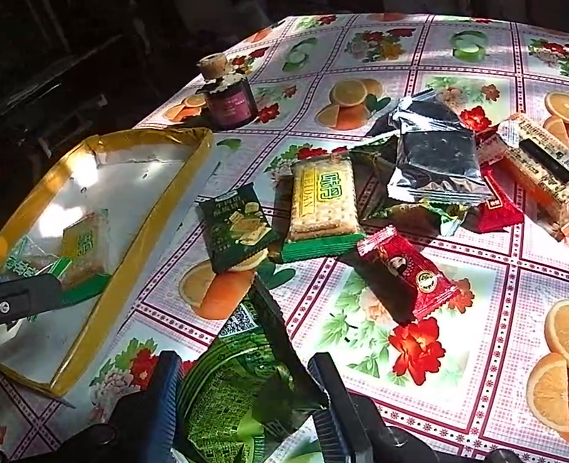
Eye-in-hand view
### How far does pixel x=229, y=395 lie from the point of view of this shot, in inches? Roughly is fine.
4

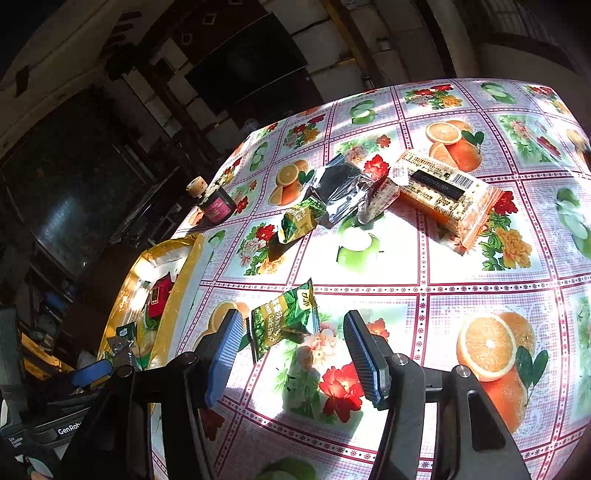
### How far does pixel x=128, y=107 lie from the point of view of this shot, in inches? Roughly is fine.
82

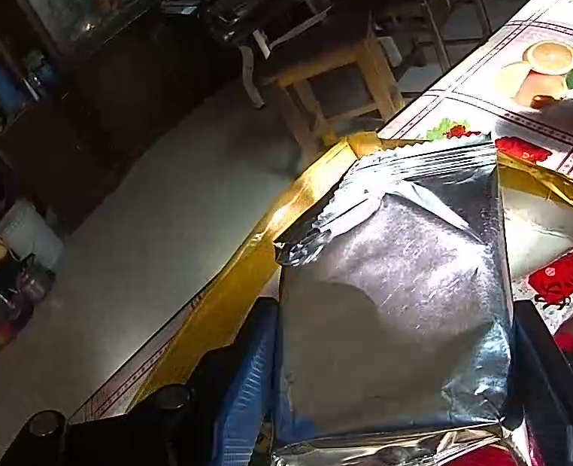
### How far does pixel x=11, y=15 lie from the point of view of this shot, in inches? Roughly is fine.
85

